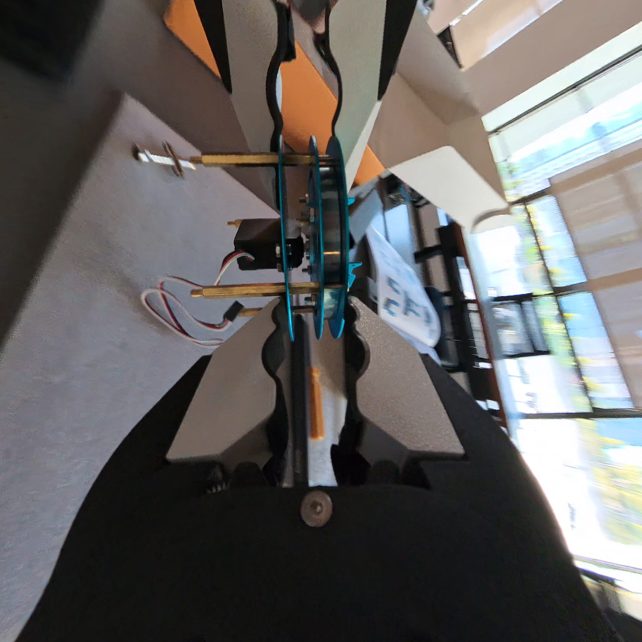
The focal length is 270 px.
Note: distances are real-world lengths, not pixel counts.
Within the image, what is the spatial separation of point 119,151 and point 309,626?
25.8 cm

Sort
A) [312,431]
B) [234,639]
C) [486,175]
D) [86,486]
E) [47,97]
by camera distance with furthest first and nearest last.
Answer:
1. [486,175]
2. [312,431]
3. [47,97]
4. [86,486]
5. [234,639]

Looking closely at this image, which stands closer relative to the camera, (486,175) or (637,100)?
(486,175)

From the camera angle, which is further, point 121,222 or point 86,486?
point 121,222

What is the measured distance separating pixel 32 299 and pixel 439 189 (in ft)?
1.695

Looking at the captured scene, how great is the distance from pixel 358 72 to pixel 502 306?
2.167m

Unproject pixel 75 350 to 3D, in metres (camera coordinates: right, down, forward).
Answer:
(-0.131, 0.016, 0.144)

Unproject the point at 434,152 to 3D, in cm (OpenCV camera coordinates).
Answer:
(16.2, -24.0, 38.5)

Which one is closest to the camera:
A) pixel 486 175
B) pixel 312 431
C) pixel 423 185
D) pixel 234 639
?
pixel 234 639

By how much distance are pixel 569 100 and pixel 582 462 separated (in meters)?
4.021

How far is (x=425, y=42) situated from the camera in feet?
1.707

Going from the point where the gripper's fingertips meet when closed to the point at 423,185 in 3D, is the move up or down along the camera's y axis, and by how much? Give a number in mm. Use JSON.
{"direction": "up", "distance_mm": 213}

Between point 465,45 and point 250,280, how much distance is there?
5.938 meters

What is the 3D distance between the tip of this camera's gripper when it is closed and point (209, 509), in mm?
115

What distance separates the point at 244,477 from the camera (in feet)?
0.190

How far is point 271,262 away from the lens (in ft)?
0.538

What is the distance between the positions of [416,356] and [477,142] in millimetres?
769

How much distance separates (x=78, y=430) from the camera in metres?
0.137

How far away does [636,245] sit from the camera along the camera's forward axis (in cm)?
255.4

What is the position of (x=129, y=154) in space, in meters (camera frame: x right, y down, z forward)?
(-0.136, -0.117, 0.191)

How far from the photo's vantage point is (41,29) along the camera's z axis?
0.153 metres

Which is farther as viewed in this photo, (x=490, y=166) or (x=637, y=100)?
(x=637, y=100)

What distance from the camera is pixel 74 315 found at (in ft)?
0.481

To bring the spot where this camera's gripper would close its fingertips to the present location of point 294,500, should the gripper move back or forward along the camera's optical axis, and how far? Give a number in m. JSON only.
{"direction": "back", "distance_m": 0.102}

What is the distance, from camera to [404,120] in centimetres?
50.6

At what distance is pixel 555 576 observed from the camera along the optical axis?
1.78 inches

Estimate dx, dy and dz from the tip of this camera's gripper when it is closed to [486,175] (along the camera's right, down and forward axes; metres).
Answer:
(0.372, -0.313, 0.449)
